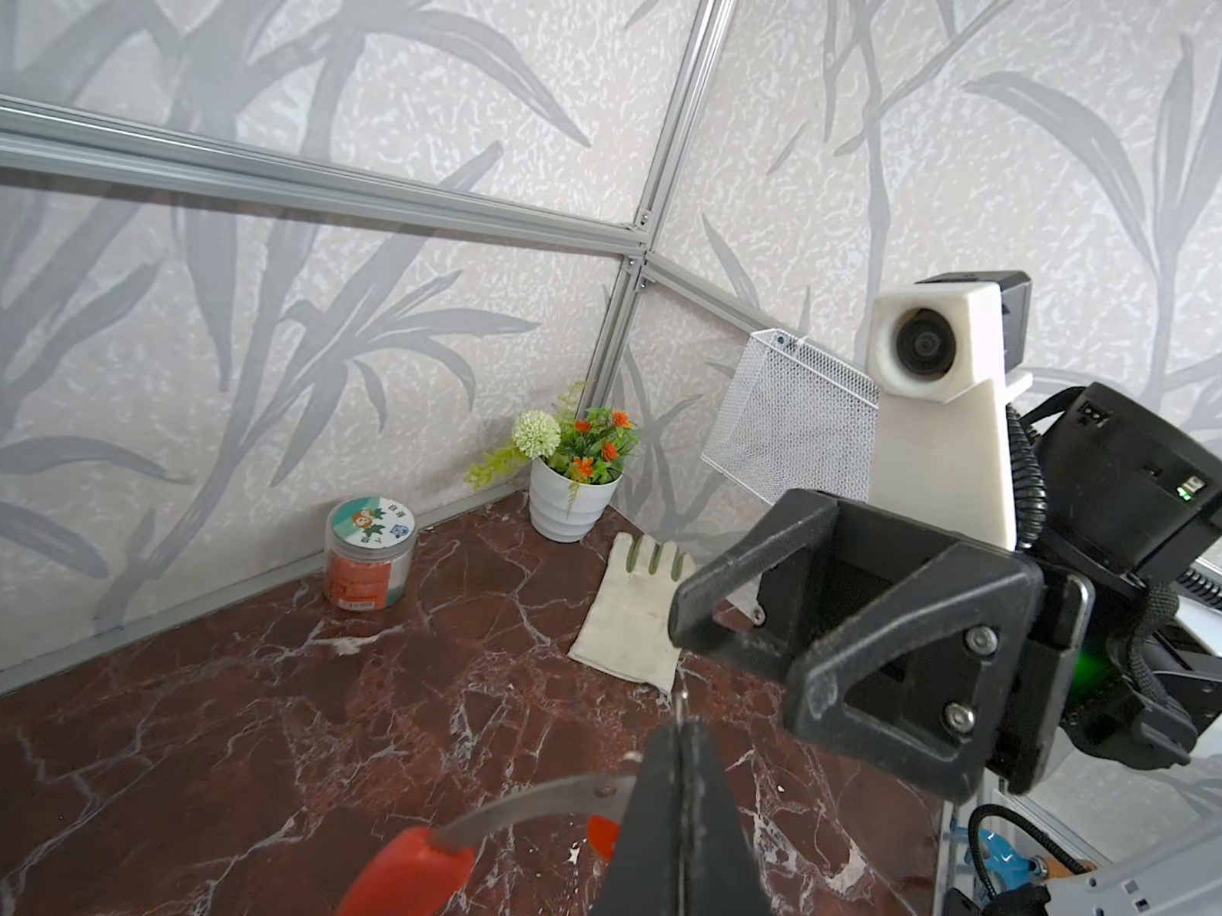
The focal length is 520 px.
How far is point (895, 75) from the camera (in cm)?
60.4
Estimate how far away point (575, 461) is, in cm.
70.4
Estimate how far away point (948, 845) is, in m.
0.601
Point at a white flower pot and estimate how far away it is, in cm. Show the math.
Pixel: (564, 516)
Edges: (529, 495), (601, 514)
Span in the image = sqrt((601 - 529)**2 + (514 - 495)**2) = 74 px
True span ~ 10.4 cm
Depth = focal length * true span / span in the image = 520 * 10.4 / 74 = 73.1 cm
